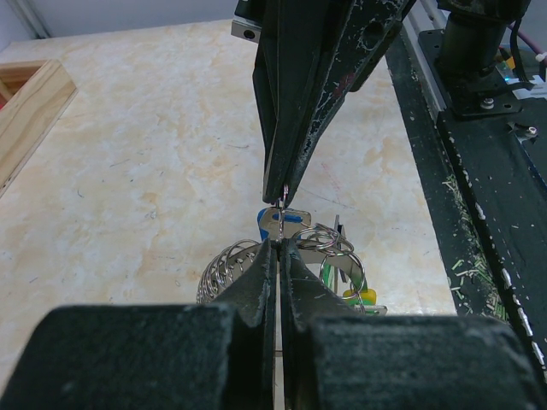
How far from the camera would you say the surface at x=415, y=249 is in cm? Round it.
Somewhere near 28 centimeters.
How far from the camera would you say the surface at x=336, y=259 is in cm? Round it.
Somewhere near 16 centimeters.
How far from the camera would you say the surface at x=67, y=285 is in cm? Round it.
Somewhere near 29 centimeters.
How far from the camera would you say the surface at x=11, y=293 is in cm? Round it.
Somewhere near 30 centimeters.
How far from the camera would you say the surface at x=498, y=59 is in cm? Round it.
Somewhere near 40 centimeters.
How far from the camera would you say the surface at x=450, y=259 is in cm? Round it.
Somewhere near 29 centimeters.
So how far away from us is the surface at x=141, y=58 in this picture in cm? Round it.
Roughly 55 centimeters from the viewpoint.
